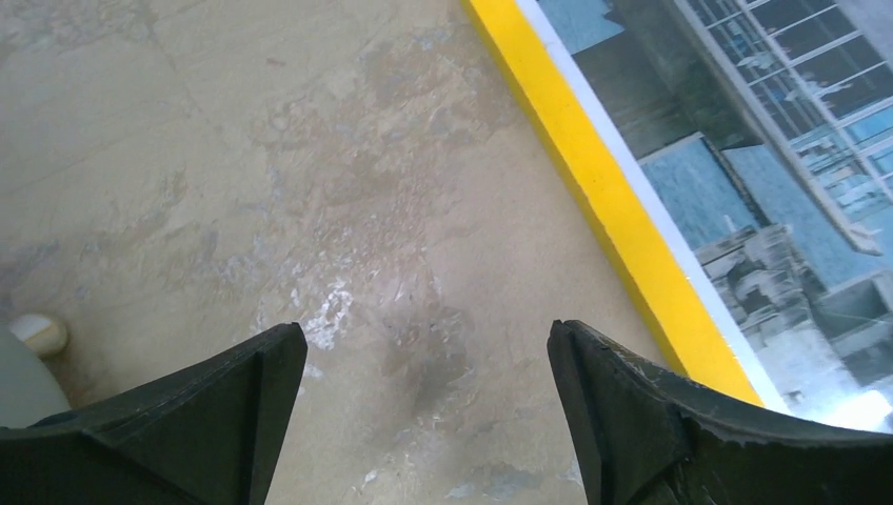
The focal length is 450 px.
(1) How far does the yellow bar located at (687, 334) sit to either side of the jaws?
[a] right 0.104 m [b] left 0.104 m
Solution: a
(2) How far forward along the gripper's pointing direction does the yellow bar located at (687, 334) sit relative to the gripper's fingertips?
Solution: 0.020 m.
